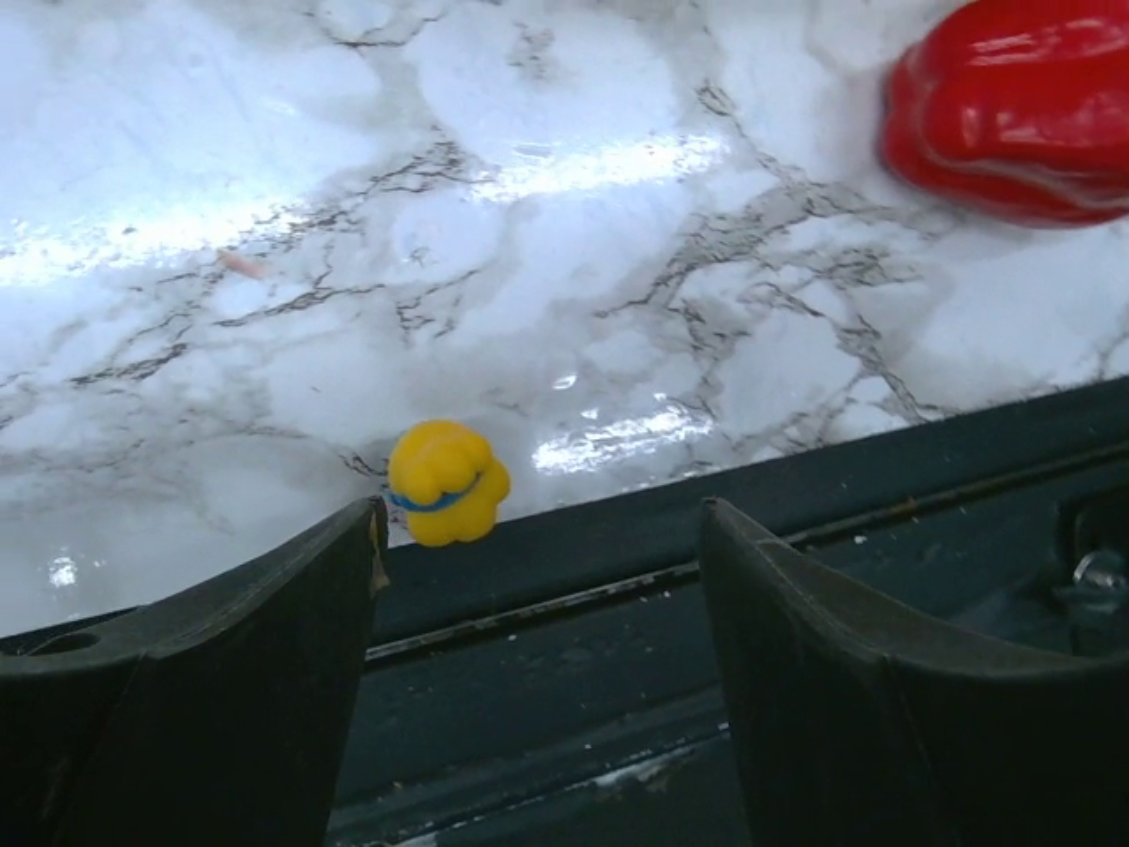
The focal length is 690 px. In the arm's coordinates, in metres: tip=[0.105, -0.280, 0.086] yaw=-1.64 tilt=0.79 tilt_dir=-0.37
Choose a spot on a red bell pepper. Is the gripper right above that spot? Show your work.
Red bell pepper: pixel (1009, 101)
Where the gripper would land: (509, 489)
Offset right in the image ≈ 0.145 m
Offset up in the image ≈ 0.106 m
Image right, in the arm's axes = (cos(yaw), sin(yaw)) = (cos(-1.64), sin(-1.64)) = (-0.069, -0.998)
Image up, in the arm's axes = (-sin(yaw), cos(yaw)) = (0.998, -0.069)
Move = offset right · image right + offset up · image up = 0.145 · (-0.069, -0.998) + 0.106 · (0.998, -0.069) = (0.096, -0.152) m
Target = tip + move = (0.105, -0.280) + (0.096, -0.152) = (0.201, -0.432) m
Length of the move = √(0.096² + (-0.152)²) = 0.180 m
Lined up (within 0.02 m)? 0.180 ≥ 0.02, so no
